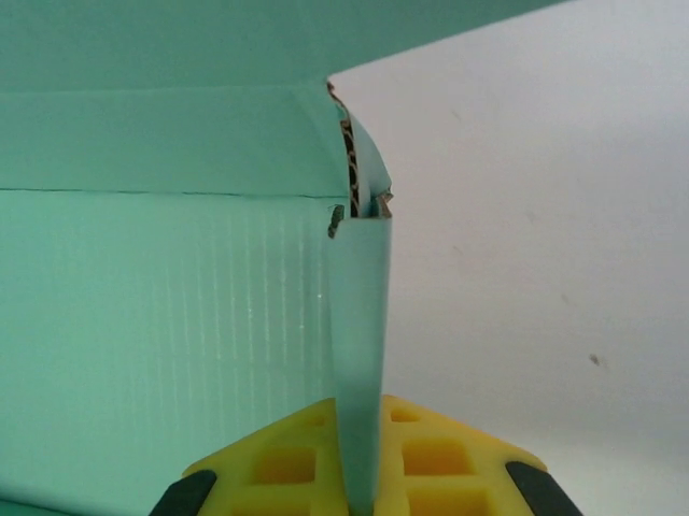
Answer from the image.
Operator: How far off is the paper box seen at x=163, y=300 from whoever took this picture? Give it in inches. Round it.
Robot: It's about 4 inches away.
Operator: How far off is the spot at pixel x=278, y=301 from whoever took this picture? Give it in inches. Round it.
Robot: It's about 4 inches away.
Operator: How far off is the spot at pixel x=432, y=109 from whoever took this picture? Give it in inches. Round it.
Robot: It's about 7 inches away.
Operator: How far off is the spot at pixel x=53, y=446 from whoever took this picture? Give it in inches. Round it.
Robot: It's about 5 inches away.
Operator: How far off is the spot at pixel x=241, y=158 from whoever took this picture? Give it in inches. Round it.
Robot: It's about 4 inches away.
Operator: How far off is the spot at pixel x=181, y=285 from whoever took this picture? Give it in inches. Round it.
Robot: It's about 4 inches away.
